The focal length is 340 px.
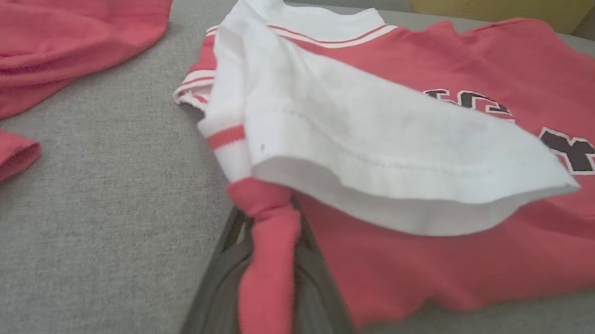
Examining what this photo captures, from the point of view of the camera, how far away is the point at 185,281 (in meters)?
0.126

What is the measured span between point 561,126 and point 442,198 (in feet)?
0.628

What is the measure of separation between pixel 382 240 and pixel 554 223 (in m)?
0.111

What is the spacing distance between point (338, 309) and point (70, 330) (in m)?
0.098

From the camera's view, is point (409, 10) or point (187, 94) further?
point (409, 10)

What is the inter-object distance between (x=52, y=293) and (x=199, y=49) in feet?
0.583

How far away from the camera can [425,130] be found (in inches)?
4.83

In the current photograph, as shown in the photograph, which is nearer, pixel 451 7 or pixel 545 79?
pixel 545 79

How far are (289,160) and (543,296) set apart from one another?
0.510 ft

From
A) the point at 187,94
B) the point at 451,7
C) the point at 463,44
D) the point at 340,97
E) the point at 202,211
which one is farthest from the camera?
the point at 451,7

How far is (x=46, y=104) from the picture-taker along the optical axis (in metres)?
0.165

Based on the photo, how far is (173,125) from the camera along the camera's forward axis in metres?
0.176

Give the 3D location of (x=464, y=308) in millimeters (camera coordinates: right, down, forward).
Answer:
(67, 57, 139)

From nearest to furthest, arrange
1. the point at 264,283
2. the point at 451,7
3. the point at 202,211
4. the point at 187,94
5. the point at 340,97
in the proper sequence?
1. the point at 264,283
2. the point at 340,97
3. the point at 202,211
4. the point at 187,94
5. the point at 451,7

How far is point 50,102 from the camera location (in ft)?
0.546

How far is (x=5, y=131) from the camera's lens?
0.140m

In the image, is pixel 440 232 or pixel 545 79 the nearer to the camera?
pixel 440 232

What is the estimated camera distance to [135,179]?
14.8 centimetres

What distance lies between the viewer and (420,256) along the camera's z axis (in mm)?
130

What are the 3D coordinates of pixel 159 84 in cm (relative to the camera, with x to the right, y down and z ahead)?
(-8.2, -4.9, 19.5)

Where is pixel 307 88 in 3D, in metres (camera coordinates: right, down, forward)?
(0.003, -0.023, 0.099)

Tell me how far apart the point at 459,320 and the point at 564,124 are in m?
0.182

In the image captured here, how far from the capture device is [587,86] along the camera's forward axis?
28.3 cm
